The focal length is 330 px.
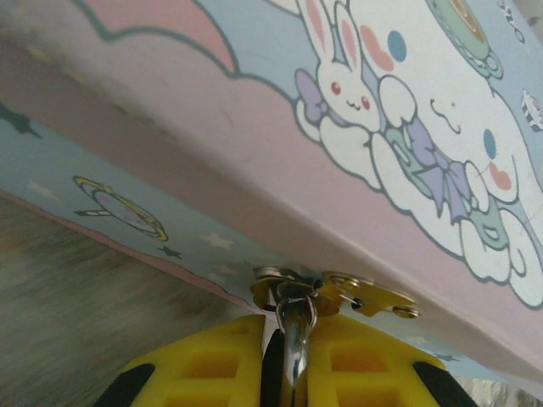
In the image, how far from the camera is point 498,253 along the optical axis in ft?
0.228

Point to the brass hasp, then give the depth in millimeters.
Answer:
(361, 297), 63 millimeters

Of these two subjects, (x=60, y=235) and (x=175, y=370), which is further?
(x=60, y=235)

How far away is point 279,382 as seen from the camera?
0.209 ft

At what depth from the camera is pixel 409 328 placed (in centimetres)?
8.2

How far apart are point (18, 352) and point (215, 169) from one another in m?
0.075

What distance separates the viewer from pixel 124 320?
0.297 feet

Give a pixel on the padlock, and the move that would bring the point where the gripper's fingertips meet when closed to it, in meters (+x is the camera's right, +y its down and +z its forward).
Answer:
[293, 343], offset (0.002, -0.008, -0.028)

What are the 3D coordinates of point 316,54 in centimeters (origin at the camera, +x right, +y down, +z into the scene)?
(0.6, -2.3, 5.0)

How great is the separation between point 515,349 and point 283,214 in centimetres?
5.8

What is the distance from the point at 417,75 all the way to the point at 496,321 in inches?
1.98

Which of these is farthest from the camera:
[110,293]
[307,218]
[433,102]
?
[110,293]

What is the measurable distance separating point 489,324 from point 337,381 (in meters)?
0.030

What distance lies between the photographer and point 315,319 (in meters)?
0.069

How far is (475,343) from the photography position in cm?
6.7

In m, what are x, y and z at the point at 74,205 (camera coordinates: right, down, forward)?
(-0.044, 0.000, 0.072)

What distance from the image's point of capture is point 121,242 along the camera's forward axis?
87 millimetres

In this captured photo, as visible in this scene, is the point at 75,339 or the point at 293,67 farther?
the point at 75,339

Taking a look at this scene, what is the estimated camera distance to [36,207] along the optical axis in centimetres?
8.2
